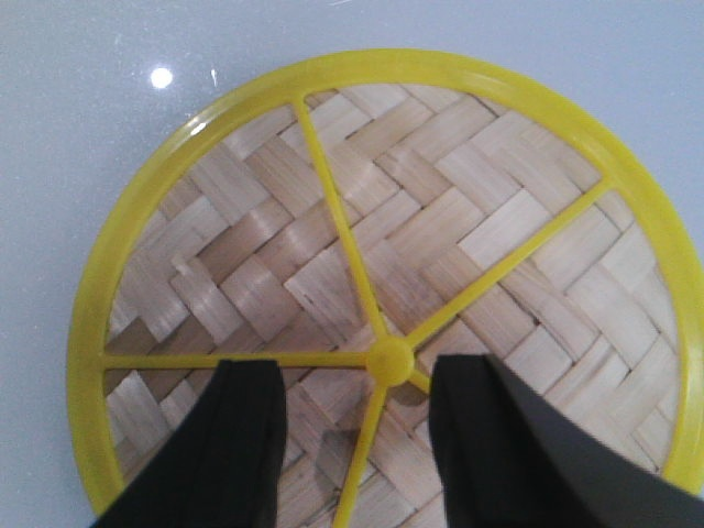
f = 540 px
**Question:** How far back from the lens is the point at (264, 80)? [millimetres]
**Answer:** About 196 millimetres.

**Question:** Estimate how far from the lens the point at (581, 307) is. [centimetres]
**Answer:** About 17.2 centimetres.

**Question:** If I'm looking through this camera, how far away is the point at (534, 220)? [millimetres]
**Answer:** About 176 millimetres.

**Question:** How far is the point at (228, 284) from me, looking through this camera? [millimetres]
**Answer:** About 175 millimetres.

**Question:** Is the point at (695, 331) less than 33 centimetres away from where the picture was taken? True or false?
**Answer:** True.

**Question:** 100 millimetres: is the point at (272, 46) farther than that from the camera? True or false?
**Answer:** True.

